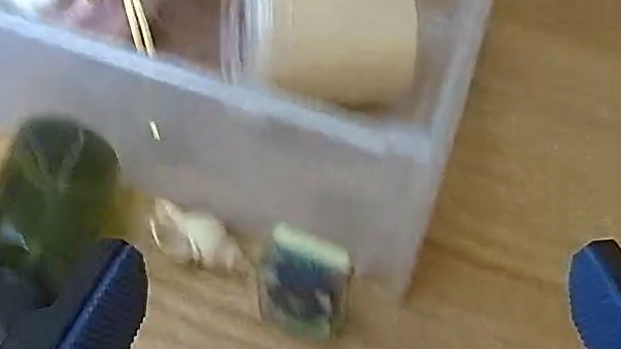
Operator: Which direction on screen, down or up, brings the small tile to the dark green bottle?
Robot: Up
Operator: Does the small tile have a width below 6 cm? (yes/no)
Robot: Yes
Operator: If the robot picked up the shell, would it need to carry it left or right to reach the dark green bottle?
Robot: Left
